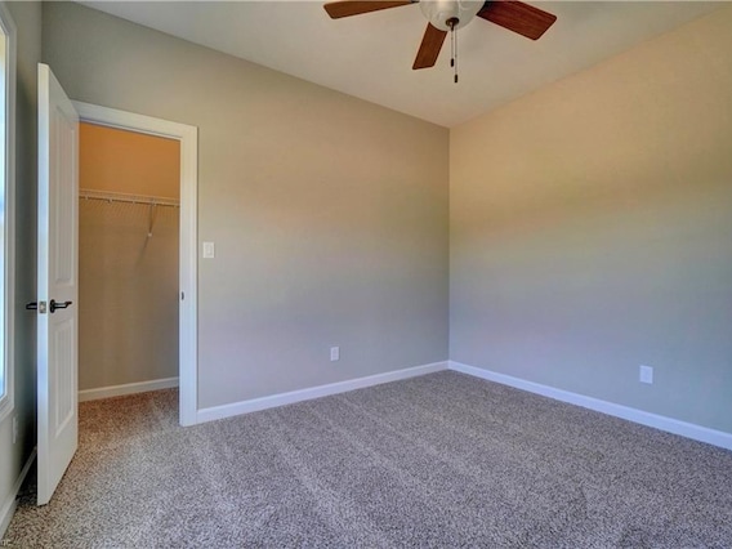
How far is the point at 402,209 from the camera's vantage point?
381cm

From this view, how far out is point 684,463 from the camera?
2.06 metres

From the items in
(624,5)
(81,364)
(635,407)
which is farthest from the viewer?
(81,364)

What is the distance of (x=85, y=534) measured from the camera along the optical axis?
5.18 feet

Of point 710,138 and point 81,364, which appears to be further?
point 81,364

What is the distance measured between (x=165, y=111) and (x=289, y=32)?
3.26ft

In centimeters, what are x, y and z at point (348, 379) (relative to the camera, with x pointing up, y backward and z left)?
(-96, -343, 15)

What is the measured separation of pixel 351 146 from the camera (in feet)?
11.3

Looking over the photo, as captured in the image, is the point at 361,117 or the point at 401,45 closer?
the point at 401,45

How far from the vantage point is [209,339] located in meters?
2.76

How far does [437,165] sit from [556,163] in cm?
128

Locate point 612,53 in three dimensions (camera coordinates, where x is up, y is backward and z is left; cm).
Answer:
(162, -268, -181)

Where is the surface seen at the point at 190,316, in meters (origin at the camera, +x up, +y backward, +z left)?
(-0.29, -2.68, 1.23)

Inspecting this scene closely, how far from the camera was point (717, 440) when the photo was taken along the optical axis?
2.26 meters

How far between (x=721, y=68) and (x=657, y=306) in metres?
1.54

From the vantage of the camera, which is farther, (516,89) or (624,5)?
(516,89)

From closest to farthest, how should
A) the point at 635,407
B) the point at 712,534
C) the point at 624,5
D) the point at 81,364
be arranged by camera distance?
the point at 712,534
the point at 624,5
the point at 635,407
the point at 81,364

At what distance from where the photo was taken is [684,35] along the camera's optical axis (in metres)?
2.37

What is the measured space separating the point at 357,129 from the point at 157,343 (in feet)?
8.83

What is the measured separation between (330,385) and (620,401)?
7.50 ft

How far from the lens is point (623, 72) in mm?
2674

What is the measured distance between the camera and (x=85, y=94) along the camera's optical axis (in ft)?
7.76

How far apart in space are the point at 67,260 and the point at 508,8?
8.68 ft
